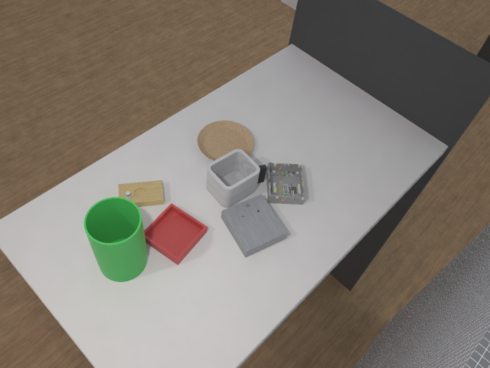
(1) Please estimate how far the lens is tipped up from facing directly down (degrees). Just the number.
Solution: 37
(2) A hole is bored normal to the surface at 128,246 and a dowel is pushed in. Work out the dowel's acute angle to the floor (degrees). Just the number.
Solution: 0
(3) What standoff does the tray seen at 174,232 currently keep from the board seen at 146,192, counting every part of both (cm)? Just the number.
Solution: 2.0
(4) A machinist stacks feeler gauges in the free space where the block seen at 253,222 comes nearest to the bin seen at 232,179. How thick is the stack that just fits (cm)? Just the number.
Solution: 1.5
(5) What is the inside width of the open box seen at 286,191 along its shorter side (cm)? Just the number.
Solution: 7.5
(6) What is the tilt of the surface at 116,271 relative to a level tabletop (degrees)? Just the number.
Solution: 89
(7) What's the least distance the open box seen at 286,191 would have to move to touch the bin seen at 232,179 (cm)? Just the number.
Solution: 2.6
